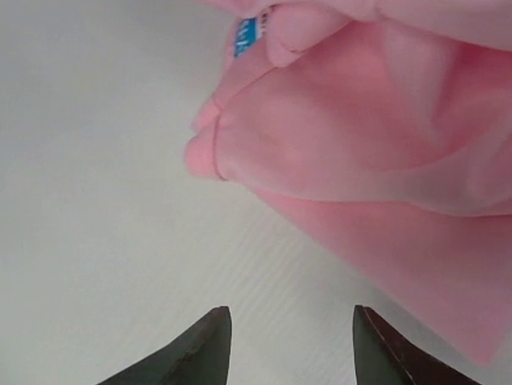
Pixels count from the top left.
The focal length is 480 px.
Is the gripper currently to the right of the pink cloth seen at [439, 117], so that it must move left? Return a boolean.
Answer:
False
How far in front of the end effector tip, along its axis, is the pink cloth?
Answer:
~7.8 cm.
